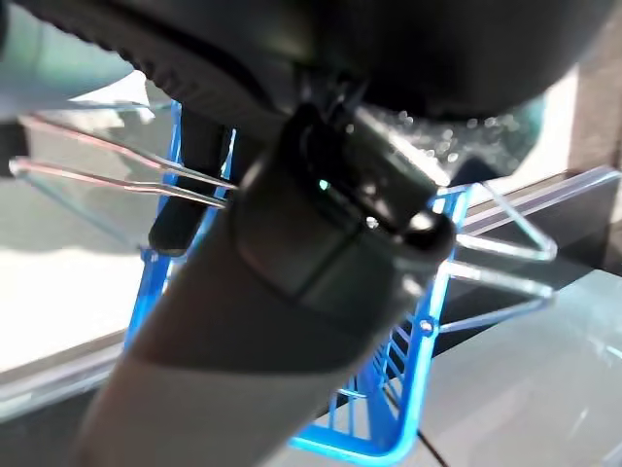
does the spot at pixel [526, 198] exceed 40 inches in distance from the camera
(yes/no)
No.
Is it the spot at pixel [104, 191] or the spot at pixel [532, 374] that's closer to the camera? Answer in a sentence.
The spot at pixel [104, 191] is in front.
Range to the spot at pixel [442, 417]? Tell me briefly.
About 25.0 inches from the camera.
which one closer to camera, the spot at pixel [51, 345] or the spot at pixel [578, 345]? Tell me briefly.
Looks like the spot at pixel [51, 345].
Tell me how far it is between the spot at pixel [532, 374] and the spot at pixel [526, 198]. Tell me briefly.
16.8 inches
Does the spot at pixel [37, 442] fall at a range of less than 10 inches from the camera? (yes/no)
No.
Length of the straight line joining the spot at pixel [442, 417] and the spot at pixel [578, 345]? Tell me briefly.
Roughly 16.0 inches in a straight line.
